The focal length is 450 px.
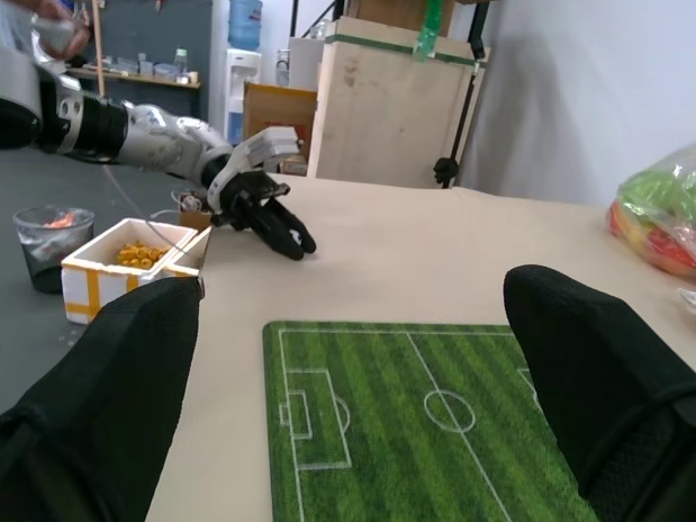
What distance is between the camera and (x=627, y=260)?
63.5cm

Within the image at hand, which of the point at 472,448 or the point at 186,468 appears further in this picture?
the point at 472,448

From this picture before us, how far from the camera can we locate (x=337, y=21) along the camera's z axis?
1.153 meters

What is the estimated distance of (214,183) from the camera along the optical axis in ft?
1.542

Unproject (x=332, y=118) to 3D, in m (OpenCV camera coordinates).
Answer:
(-0.045, -0.408, 1.267)

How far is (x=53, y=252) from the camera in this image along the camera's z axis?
1.578 m

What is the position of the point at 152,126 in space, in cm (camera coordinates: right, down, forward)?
(-20.2, -13.9, 45.1)

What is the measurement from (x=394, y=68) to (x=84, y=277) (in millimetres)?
1159

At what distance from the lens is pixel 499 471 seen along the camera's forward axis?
25.1 cm

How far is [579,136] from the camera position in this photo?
1.054 meters

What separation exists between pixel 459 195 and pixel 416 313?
1.488 ft

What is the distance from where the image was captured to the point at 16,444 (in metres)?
0.049

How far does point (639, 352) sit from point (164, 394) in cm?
7.6

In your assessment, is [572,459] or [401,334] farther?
[401,334]

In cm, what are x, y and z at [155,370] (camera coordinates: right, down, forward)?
(-3.2, 1.8, 7.3)

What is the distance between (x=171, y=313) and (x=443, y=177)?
122.4 cm

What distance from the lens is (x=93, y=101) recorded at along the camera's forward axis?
1.330 feet

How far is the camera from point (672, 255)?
585 mm

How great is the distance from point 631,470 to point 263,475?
20.0 cm

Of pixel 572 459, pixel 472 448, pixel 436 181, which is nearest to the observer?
pixel 572 459

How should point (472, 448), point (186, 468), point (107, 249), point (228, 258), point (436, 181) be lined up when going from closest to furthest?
point (186, 468) → point (472, 448) → point (228, 258) → point (436, 181) → point (107, 249)

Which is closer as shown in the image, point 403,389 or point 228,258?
point 403,389

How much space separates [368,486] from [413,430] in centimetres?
5.2
